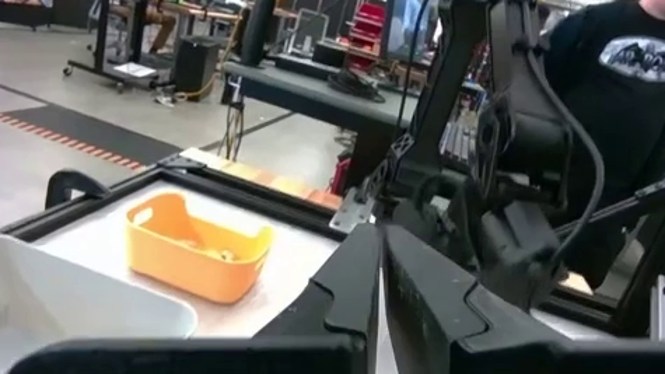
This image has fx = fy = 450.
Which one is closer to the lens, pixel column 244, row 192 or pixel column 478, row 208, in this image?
Pixel column 478, row 208 is nearer the lens.
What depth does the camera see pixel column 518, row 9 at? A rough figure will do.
Approximately 459 mm.
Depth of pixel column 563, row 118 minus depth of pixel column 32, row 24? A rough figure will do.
Looks like -4823 mm.
